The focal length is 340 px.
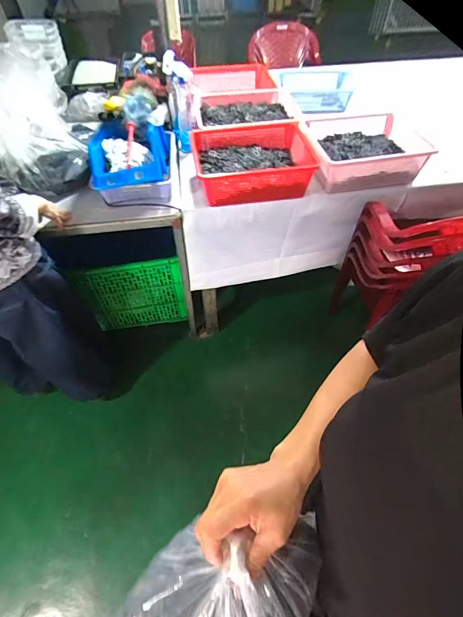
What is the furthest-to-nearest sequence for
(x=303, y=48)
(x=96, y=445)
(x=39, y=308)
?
(x=303, y=48) → (x=96, y=445) → (x=39, y=308)

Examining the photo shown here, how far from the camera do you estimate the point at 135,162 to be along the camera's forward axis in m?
1.079

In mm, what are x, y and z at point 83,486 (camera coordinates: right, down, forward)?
(-530, 636, 1213)

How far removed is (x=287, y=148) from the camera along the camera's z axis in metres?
1.205

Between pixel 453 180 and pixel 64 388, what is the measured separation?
158.3cm

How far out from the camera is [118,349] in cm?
144.3

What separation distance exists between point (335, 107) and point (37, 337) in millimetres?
1557

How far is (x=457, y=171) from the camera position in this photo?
1113 millimetres

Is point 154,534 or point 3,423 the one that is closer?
point 154,534

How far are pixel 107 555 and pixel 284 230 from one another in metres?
1.240

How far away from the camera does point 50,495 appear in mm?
1216

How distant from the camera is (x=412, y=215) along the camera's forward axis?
1213mm

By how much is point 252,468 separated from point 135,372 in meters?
1.271

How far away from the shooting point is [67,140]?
119.5cm

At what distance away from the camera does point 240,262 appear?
129.5 cm

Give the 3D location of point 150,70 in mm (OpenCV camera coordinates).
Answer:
(-354, -1044, 1488)

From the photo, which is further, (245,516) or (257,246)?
(257,246)

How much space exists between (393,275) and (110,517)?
123.5cm

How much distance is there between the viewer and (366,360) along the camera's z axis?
0.410m

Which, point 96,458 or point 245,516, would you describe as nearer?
point 245,516

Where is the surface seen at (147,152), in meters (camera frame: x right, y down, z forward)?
(-0.278, -0.519, 1.123)

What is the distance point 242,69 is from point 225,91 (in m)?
0.173

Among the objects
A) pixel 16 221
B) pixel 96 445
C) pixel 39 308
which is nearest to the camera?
pixel 16 221
